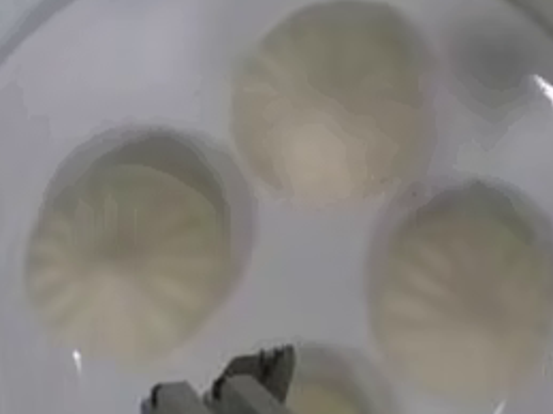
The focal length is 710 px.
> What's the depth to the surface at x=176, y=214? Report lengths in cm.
29.7 cm.
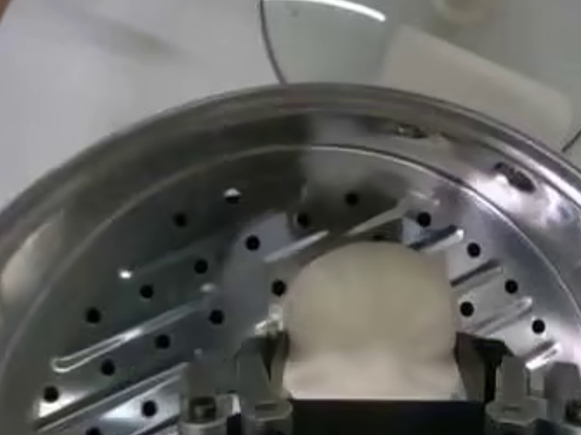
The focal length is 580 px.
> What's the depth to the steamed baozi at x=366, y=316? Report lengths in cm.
22.1 cm.
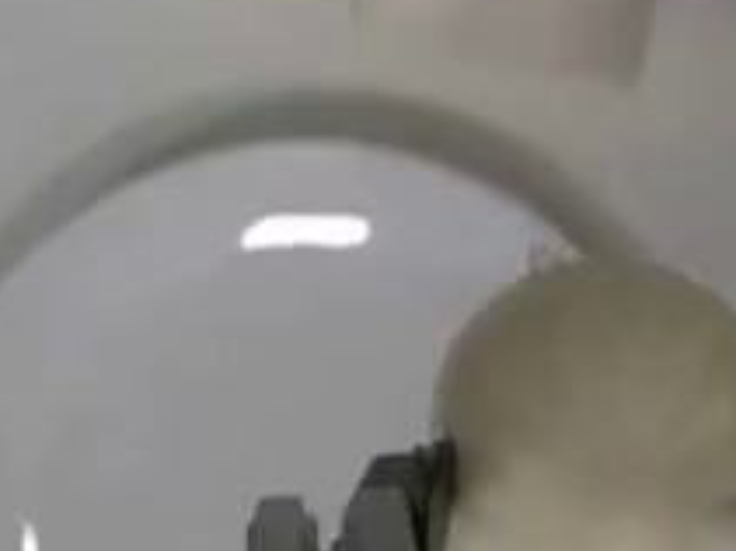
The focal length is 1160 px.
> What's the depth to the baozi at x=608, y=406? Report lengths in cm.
22.1 cm.
